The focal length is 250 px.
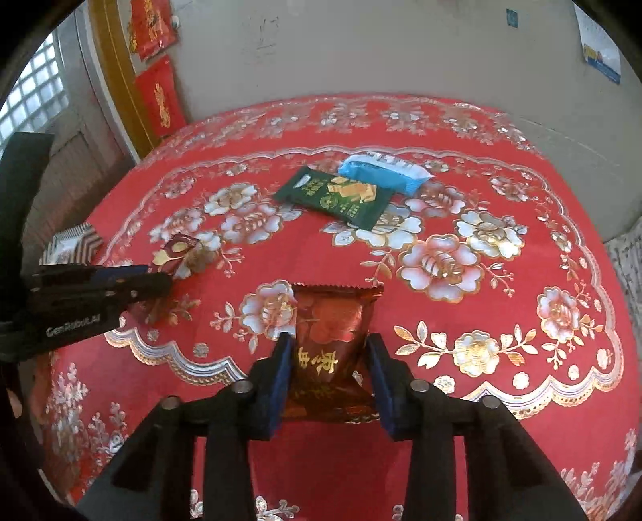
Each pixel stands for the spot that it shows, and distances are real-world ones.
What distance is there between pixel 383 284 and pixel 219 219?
16.5 cm

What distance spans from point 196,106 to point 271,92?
241 millimetres

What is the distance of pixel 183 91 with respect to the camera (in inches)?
18.25

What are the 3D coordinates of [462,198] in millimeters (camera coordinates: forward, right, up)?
(196, 125, 72)

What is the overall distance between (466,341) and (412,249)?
75 mm

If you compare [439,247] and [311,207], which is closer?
[439,247]

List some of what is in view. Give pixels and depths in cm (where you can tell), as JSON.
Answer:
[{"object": "reddish-brown snack packet", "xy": [333, 321], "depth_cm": 10.7}, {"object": "wall", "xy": [361, 48]}]

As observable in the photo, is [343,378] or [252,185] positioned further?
[252,185]

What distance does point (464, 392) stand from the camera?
0.355ft

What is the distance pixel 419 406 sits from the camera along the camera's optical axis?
0.213ft

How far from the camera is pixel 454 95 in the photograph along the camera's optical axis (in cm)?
39.2

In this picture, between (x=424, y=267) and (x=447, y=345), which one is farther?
(x=424, y=267)

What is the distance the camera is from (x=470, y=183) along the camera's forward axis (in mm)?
209

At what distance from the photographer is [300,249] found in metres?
0.181

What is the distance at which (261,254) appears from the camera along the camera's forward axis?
18.4cm

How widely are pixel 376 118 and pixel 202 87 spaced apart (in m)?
0.514

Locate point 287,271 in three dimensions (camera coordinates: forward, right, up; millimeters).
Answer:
(171, -28, 3)

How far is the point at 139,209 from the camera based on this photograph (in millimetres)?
271
